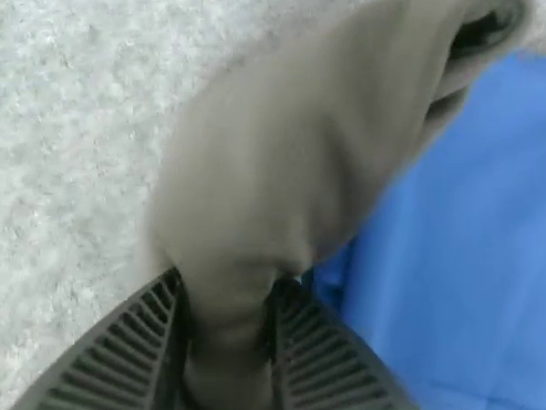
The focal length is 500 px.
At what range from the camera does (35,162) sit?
0.281 meters

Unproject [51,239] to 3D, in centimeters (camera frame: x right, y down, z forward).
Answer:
(-12.3, 1.9, 27.6)

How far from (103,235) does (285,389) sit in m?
0.207

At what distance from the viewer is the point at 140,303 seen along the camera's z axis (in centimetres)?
11.2

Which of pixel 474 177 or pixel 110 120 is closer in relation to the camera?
pixel 474 177

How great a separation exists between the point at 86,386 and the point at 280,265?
0.054 metres

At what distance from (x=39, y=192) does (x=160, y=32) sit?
113mm

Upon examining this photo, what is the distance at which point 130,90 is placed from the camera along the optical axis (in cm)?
27.8

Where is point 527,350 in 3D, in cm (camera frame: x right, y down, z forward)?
(11.1, 6.4, 22.3)

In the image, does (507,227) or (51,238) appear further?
(51,238)

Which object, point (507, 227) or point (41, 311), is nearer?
point (507, 227)

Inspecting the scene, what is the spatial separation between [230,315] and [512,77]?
186 millimetres

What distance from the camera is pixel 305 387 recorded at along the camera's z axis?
0.089 metres

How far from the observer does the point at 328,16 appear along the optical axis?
0.267 meters

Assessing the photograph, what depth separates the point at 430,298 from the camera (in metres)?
0.223

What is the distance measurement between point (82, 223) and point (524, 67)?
23.7 cm

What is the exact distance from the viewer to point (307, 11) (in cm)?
27.0

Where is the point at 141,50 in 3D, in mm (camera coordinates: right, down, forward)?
(-74, -87, 279)

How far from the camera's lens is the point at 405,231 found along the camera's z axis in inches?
8.86

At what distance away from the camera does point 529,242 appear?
0.229 m

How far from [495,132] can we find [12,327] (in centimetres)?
26.9
